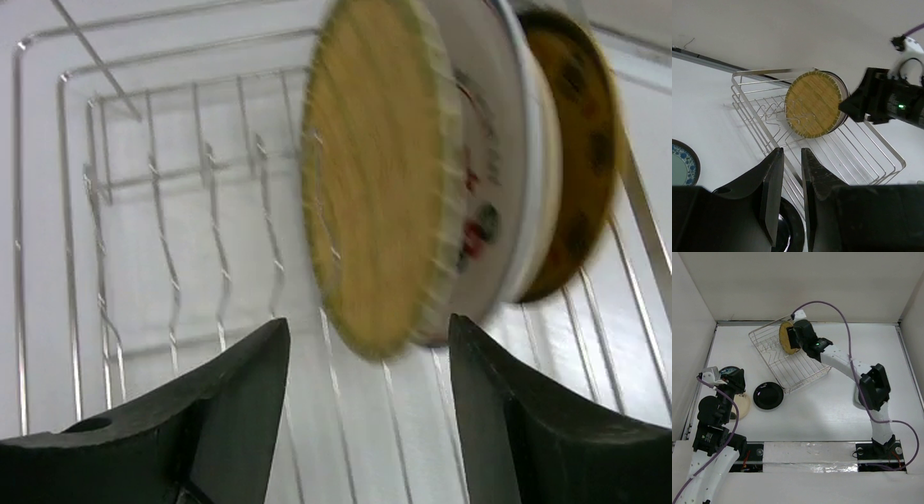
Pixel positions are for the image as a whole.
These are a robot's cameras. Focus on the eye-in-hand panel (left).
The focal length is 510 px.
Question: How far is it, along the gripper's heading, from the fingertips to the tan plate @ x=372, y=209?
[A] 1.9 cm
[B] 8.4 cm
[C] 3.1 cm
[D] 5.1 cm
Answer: [B]

